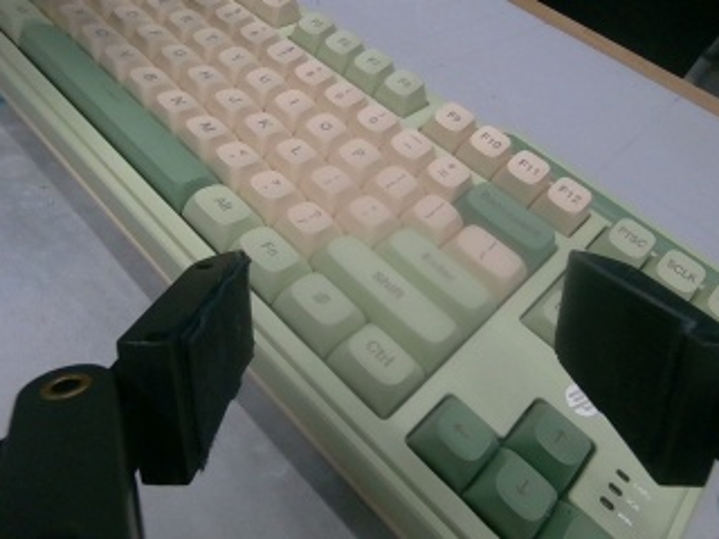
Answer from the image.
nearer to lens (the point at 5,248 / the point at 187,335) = The point at 187,335
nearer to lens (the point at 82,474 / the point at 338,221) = The point at 82,474
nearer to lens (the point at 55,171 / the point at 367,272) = The point at 367,272
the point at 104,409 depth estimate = 6 cm
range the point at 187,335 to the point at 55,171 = 16 cm
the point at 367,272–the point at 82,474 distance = 11 cm
